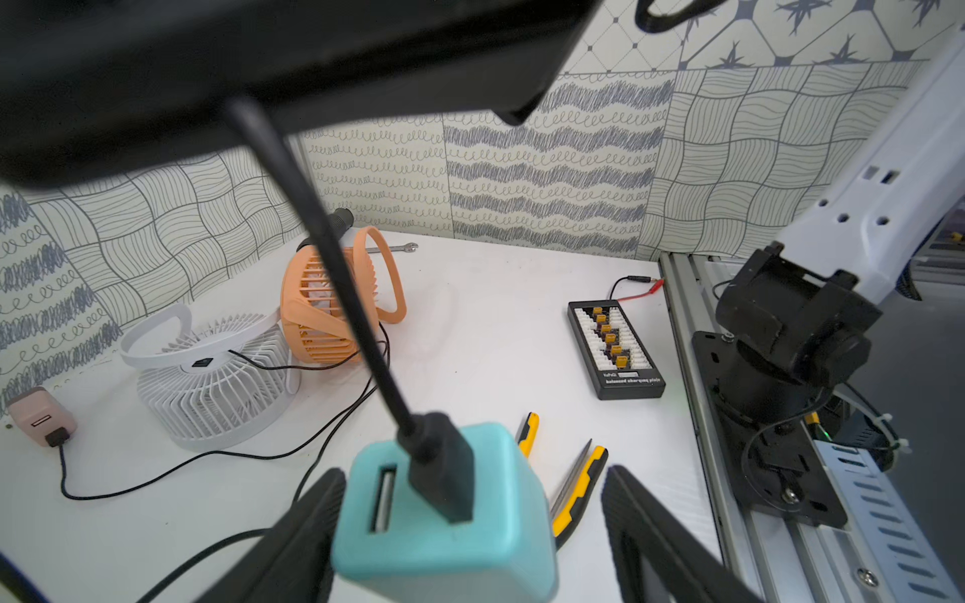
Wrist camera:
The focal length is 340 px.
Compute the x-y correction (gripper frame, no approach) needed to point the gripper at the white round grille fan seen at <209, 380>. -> Left: 253 mm and down: 126 mm
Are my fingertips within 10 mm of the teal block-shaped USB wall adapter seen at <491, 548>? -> No
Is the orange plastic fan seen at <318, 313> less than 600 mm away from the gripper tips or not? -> Yes
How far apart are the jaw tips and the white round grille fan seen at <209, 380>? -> 340 mm
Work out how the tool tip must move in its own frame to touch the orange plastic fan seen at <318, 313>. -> Left: 157 mm, down: 80 mm and forward: 231 mm
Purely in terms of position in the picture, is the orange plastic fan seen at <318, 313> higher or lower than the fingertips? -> Higher
